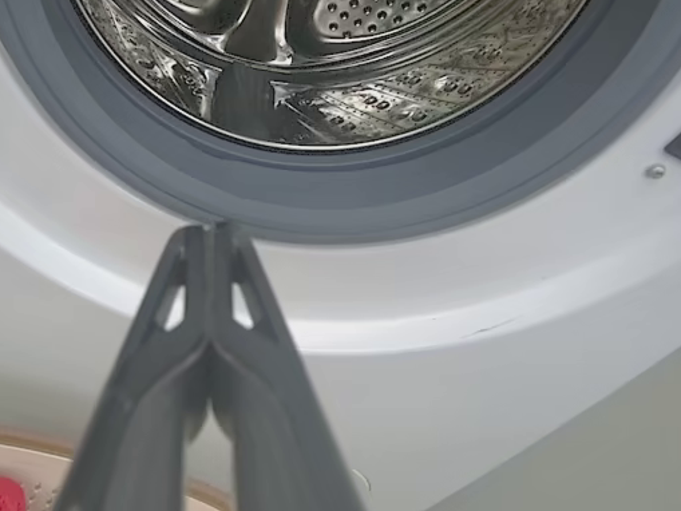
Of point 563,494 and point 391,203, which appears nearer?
point 391,203

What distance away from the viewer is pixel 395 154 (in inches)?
16.74

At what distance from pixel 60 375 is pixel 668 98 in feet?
1.365

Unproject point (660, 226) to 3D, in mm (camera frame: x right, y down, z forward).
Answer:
(173, -17, 395)

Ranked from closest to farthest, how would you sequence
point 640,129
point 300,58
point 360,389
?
point 640,129, point 360,389, point 300,58

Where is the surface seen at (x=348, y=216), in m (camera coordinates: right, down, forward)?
(0.003, -0.023, 0.390)

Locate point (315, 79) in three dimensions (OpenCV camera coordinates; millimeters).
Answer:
(-29, -197, 732)

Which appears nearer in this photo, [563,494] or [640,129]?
[640,129]

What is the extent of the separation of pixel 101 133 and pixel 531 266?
0.265 meters

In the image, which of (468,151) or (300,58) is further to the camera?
(300,58)

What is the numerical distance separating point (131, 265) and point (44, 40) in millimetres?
158

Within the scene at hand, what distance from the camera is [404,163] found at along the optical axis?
1.367 ft

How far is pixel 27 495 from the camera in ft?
1.456

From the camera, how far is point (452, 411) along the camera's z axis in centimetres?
49.5

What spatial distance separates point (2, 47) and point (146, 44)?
379 mm

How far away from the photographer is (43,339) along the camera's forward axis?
1.422 ft

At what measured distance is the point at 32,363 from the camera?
0.454 meters

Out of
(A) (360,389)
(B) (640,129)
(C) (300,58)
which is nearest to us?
(B) (640,129)

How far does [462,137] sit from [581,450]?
673 mm

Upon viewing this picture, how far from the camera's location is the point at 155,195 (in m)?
0.374

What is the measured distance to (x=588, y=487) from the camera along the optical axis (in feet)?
2.971

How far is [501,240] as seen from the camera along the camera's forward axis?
409 mm

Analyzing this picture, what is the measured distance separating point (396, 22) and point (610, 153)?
41.5 cm
